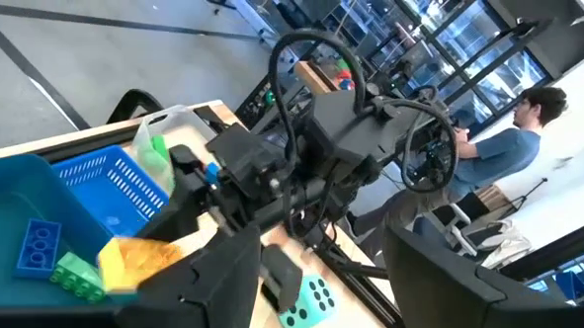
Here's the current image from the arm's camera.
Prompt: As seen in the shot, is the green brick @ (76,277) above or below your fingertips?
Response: below

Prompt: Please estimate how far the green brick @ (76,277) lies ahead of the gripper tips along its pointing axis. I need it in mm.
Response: 204 millimetres

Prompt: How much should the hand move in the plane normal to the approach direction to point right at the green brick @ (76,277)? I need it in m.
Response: 0.262 metres to the left, 0.171 metres down

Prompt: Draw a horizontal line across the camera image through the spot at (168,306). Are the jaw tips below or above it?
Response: above

